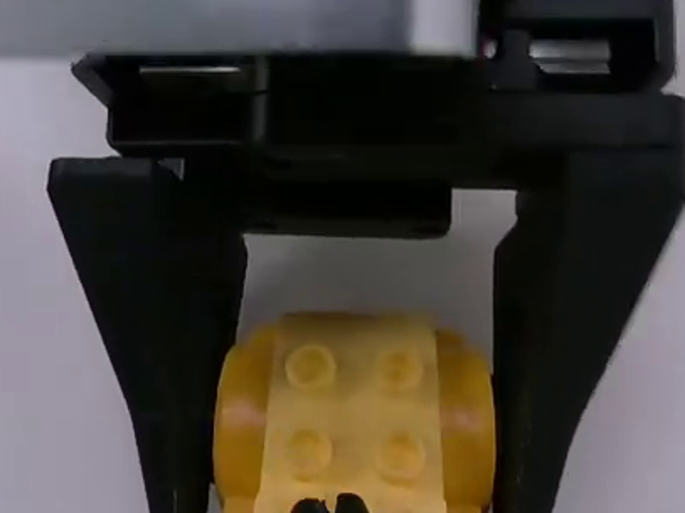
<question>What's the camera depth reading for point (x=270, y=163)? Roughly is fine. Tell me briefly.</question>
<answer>4 inches from the camera.</answer>
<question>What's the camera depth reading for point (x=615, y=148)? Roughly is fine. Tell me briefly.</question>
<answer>4 inches from the camera.</answer>
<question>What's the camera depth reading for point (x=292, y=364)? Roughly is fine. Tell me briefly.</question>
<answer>5 inches from the camera.</answer>
